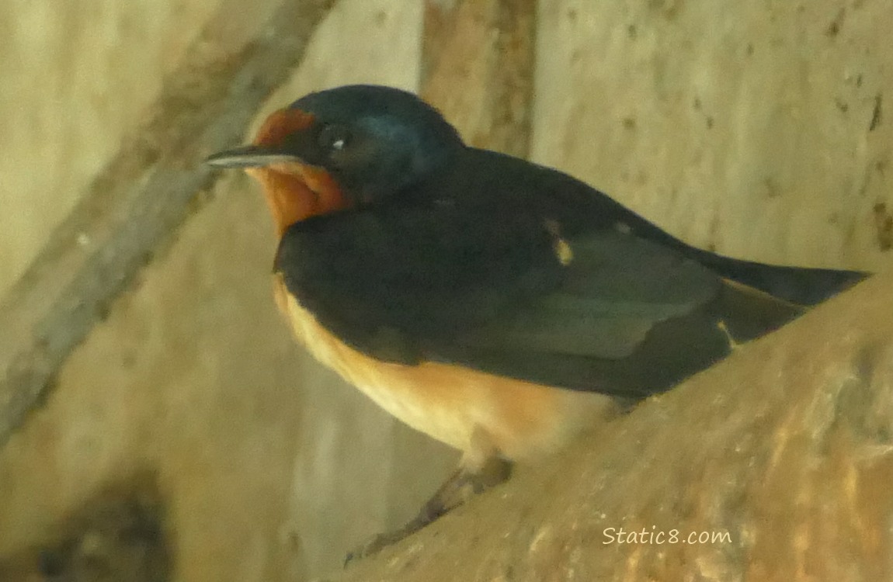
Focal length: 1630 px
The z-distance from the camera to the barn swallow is thirty centimetres.
